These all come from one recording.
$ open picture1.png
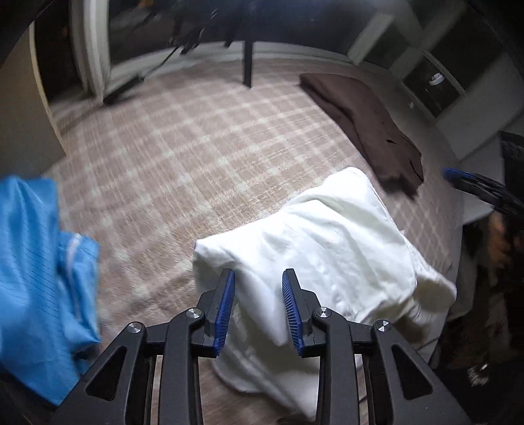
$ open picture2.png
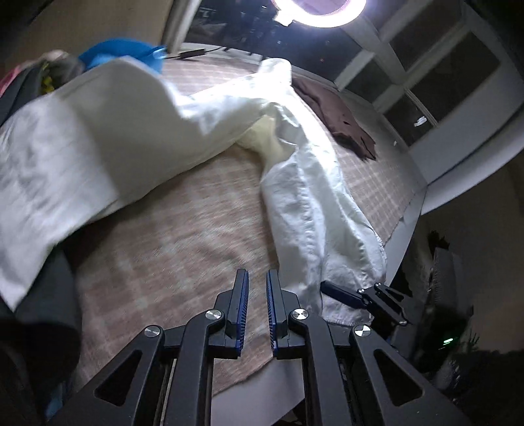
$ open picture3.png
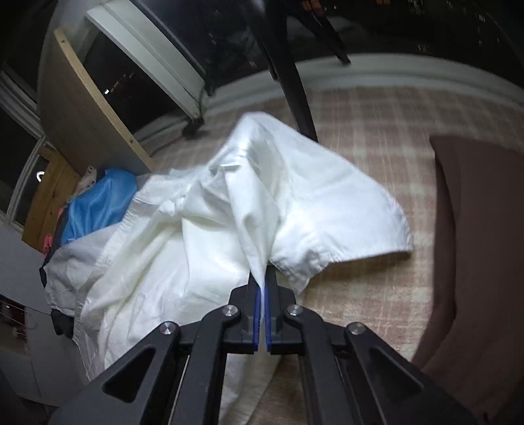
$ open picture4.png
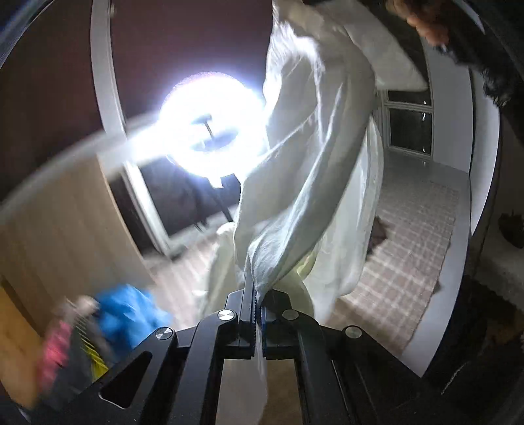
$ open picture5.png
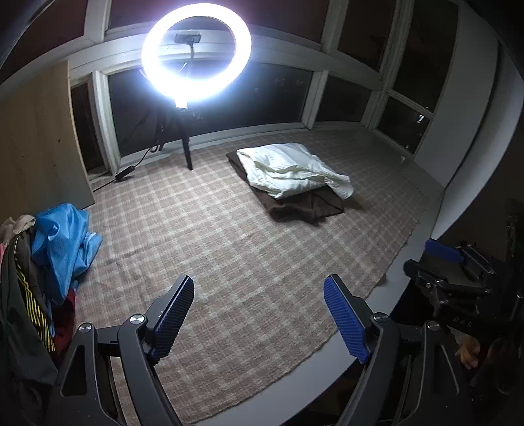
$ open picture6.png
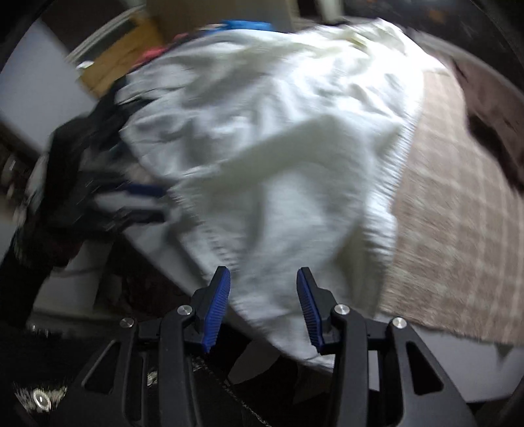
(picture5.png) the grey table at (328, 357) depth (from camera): 10.8 inches
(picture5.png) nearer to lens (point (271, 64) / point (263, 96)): Point (271, 64)
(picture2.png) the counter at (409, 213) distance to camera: 22.1 inches
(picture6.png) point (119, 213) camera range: 5.2 inches
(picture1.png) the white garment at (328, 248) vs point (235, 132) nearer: The white garment at (328, 248)
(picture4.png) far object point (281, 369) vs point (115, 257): Point (115, 257)
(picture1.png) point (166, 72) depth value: 10.0 inches
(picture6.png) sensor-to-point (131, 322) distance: 2.6 inches
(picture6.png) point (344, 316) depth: 2.8 inches
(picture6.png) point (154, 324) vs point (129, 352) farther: Point (154, 324)
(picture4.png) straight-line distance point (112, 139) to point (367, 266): 31.3 inches
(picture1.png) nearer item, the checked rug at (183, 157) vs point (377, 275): Point (377, 275)
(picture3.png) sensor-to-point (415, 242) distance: 4.8 inches
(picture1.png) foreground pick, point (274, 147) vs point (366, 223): Point (366, 223)
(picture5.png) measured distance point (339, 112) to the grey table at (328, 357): 49.3 inches
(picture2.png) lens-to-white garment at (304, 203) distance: 10.0 inches
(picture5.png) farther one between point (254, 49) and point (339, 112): Point (339, 112)
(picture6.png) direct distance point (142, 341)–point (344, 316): 3.4 inches
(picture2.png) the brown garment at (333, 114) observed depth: 20.3 inches
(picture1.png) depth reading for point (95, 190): 6.5 inches
